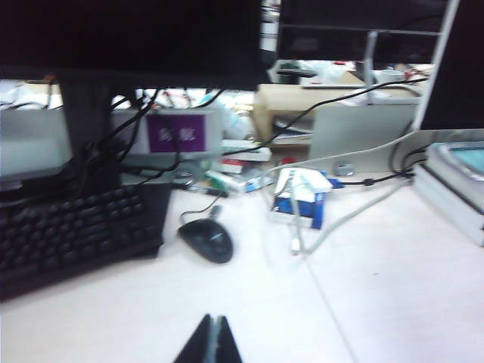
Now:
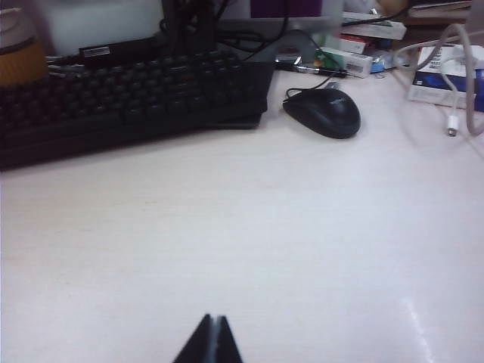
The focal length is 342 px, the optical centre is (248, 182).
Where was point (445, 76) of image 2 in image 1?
[293, 202]
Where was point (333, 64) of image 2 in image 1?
[218, 186]
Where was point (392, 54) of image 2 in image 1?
[261, 174]
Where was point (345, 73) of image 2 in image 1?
[227, 194]
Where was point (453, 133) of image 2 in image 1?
[296, 253]
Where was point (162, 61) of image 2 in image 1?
[73, 203]
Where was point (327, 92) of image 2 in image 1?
[210, 226]
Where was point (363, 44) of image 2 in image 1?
[240, 166]
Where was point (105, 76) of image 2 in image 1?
[21, 223]
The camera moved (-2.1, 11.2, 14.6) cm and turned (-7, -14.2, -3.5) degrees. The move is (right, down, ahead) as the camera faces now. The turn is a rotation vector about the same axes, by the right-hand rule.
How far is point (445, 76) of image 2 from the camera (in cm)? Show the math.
Same point in image 1: (293, 202)
Lens distortion: small
Without the rotation = (293, 202) rotated by (7, 14.2, 3.5) degrees = (384, 166)
Parallax in y = 166 − 76 = 90 px
Pixels from centre = 166 − 182 = -16 px
Depth = (focal length × move down − pixels from centre × move ahead) / parallax = (342 × 11.2 − (-16) × 14.6) / 90 = (3830.4 − (-233.6)) / 90 = 4064 / 90 = 45.2 cm
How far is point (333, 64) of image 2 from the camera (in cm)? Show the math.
Same point in image 1: (218, 186)
Lens distortion: small
Without the rotation = (218, 186) rotated by (7, 14.2, 3.5) degrees = (305, 144)
Parallax in y = 144 − 64 = 80 px
Pixels from centre = 144 − 182 = -38 px
Depth = (focal length × move down − pixels from centre × move ahead) / parallax = (342 × 11.2 − (-38) × 14.6) / 80 = (3830.4 − (-554.8)) / 80 = 4385.2 / 80 = 54.8 cm
